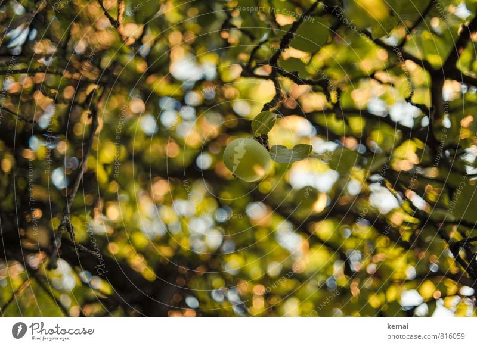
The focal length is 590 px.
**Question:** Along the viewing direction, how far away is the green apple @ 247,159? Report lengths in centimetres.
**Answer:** 63 centimetres

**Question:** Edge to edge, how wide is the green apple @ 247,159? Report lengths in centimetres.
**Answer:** 5 centimetres

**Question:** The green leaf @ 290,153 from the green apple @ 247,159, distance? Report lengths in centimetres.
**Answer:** 8 centimetres

